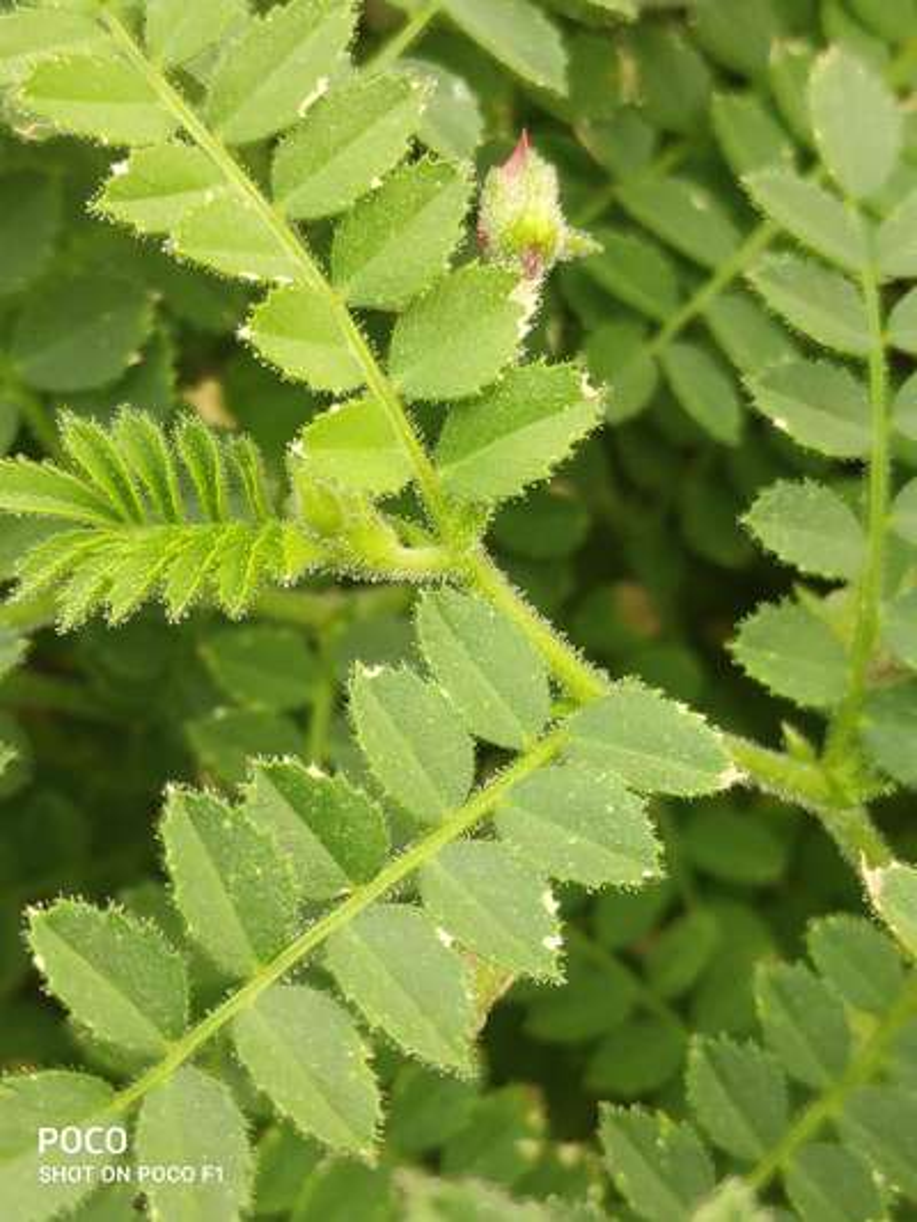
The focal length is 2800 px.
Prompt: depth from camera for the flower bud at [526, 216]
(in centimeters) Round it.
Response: 20

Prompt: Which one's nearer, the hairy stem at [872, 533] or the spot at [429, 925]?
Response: spot at [429, 925]

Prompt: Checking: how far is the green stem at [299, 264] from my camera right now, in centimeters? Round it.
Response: 20

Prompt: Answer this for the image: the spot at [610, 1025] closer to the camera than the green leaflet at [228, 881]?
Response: no

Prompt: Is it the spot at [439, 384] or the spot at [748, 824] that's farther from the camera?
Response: spot at [748, 824]

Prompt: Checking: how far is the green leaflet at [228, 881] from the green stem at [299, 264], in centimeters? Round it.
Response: 4

